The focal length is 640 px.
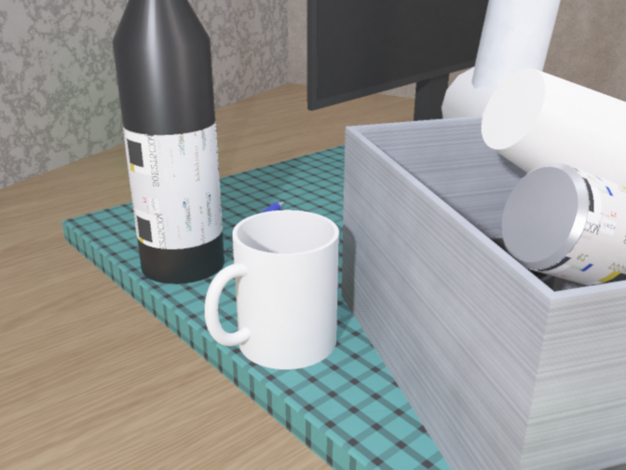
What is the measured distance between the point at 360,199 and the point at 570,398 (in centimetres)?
25.9

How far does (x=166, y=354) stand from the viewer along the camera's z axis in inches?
66.96

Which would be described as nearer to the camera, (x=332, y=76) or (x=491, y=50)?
(x=491, y=50)

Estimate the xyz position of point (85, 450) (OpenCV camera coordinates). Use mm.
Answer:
(-490, 464, 1389)

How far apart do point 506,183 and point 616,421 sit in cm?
31.4

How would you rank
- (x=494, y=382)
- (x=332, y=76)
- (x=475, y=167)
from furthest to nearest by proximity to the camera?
(x=332, y=76), (x=475, y=167), (x=494, y=382)

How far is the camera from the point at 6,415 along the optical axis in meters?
1.489

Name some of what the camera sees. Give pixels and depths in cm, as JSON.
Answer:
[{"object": "can", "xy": [590, 228], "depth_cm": 40.3}, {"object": "cup", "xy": [570, 129], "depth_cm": 45.8}, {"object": "monitor", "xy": [389, 48], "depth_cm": 87.2}, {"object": "mug", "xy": [281, 289], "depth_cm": 49.5}]

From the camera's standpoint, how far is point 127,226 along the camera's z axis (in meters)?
0.779

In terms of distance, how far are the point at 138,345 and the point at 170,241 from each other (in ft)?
3.907

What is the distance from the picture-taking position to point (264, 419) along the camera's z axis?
1.479m

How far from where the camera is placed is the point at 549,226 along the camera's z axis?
421 millimetres

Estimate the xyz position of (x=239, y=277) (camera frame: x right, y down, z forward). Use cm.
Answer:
(-5.8, 3.4, 51.3)

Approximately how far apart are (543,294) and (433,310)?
0.419 feet

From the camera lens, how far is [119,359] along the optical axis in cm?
168.2

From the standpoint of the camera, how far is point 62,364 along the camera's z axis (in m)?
1.664

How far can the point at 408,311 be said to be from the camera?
1.543 ft
